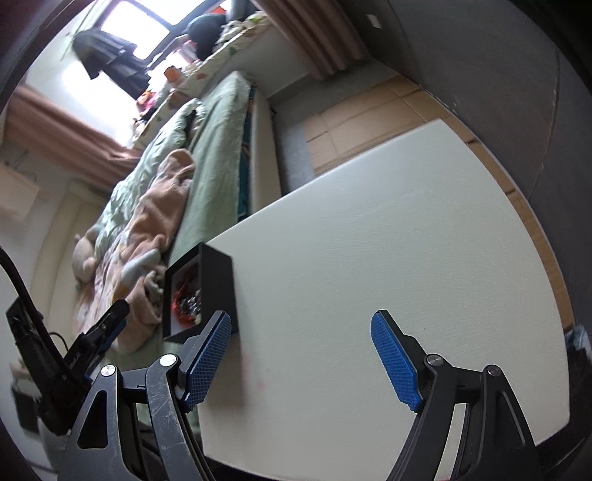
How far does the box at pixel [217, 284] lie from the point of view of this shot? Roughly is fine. 27cm
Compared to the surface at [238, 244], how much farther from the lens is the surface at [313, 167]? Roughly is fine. 64cm
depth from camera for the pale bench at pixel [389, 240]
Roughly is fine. 21cm
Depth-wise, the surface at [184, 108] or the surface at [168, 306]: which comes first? the surface at [168, 306]
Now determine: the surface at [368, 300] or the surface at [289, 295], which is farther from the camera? the surface at [289, 295]
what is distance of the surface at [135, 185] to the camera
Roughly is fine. 82cm
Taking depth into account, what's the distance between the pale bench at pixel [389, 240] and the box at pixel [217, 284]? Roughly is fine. 21cm
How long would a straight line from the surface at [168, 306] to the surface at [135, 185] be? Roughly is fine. 87cm
